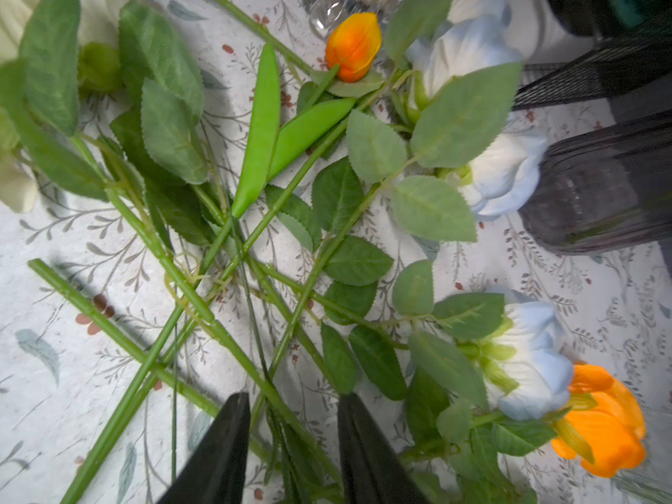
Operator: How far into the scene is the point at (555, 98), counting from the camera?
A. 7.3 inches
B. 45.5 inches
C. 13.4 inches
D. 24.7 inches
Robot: C
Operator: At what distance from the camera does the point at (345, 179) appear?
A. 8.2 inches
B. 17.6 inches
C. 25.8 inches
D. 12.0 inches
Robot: A
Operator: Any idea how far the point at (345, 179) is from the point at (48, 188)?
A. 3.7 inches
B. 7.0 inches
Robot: B
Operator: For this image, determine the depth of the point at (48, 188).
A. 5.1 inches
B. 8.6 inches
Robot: A
